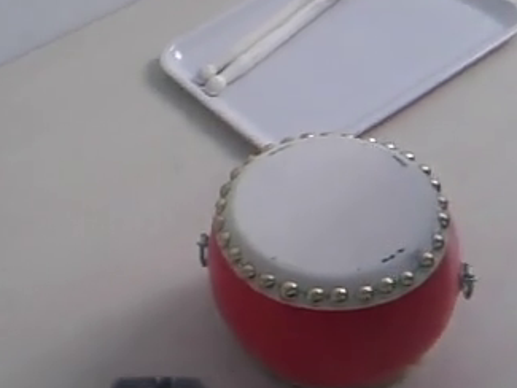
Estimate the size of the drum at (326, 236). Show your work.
True size ≈ 14.5 cm
Edge pixels: (293, 139), (378, 387)
Size in the image = sqrt((378 - 293)^2 + (387 - 139)^2) = 262 px
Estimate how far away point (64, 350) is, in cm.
50.6
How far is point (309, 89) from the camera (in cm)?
62.2
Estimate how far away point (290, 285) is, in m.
0.387
